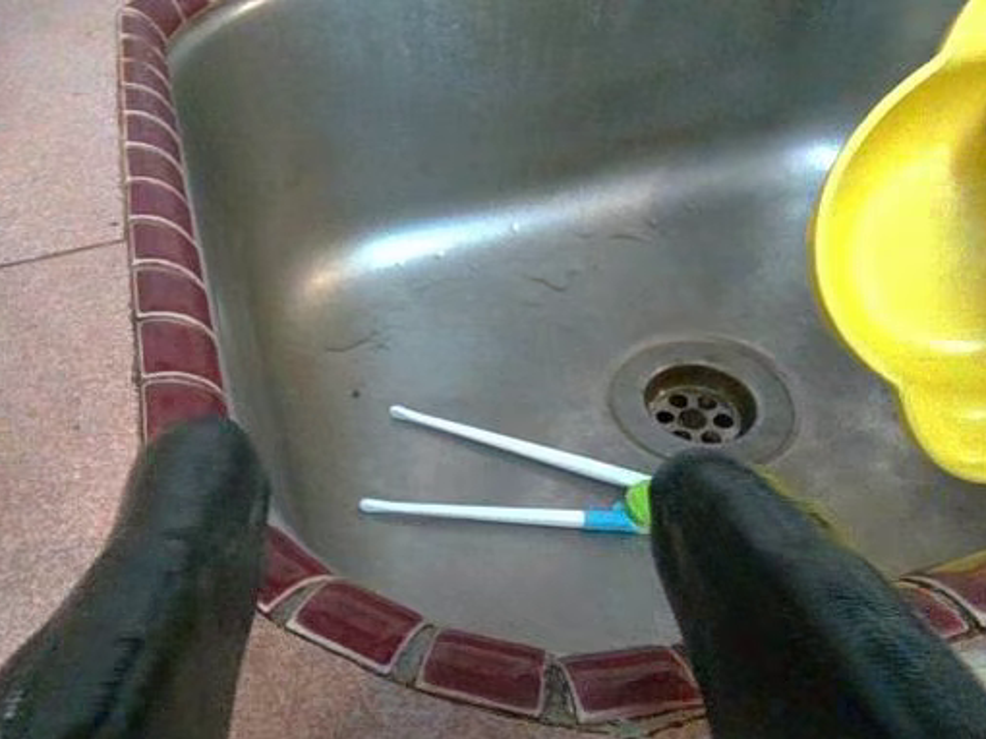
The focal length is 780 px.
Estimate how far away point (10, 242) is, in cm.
19.7
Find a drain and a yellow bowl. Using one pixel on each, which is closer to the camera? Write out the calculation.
Drain: pixel (698, 391), depth ≈ 37.1 cm
Yellow bowl: pixel (917, 223), depth ≈ 24.9 cm
Depths: 24.9 < 37.1
Answer: yellow bowl
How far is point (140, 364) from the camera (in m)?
0.165
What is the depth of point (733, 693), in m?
0.083
